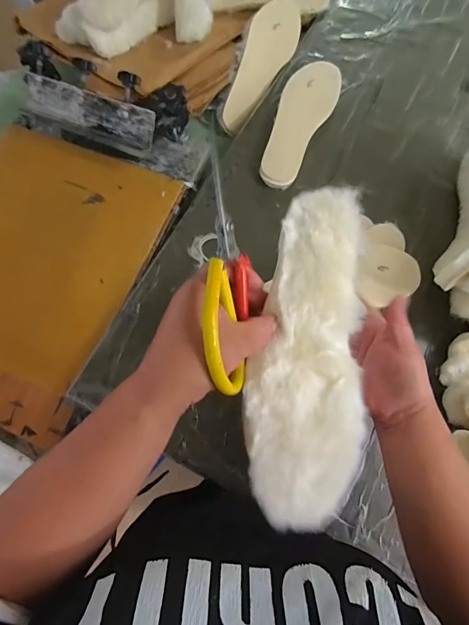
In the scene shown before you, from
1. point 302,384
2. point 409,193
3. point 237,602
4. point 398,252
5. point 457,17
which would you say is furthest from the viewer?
point 457,17

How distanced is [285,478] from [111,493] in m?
0.129

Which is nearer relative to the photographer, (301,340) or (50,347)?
(301,340)

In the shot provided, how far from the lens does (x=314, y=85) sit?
2.171 feet

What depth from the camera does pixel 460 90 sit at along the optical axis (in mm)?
687

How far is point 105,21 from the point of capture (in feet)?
2.099

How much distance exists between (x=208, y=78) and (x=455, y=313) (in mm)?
569

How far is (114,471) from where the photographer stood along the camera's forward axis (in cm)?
25.8

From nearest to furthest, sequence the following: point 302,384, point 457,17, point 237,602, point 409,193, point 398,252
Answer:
point 237,602 → point 302,384 → point 398,252 → point 409,193 → point 457,17

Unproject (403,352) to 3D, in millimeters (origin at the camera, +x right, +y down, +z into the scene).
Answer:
(151, 35, 323)

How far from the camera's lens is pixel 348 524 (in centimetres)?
49.1

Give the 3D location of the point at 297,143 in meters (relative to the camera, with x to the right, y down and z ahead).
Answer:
(0.112, -0.298, 0.640)

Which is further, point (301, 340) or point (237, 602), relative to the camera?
point (301, 340)

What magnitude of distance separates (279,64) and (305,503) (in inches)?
29.30

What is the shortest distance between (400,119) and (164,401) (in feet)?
2.264

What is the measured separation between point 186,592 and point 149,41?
82.5cm

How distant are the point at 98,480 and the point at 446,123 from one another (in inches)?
31.21

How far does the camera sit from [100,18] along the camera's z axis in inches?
25.00

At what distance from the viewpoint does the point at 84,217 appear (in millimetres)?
630

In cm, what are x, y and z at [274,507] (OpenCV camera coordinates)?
(3.0, 14.7, 27.5)

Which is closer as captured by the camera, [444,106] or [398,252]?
[398,252]

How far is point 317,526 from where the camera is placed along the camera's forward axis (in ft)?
0.910

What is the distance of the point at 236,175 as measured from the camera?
617 millimetres
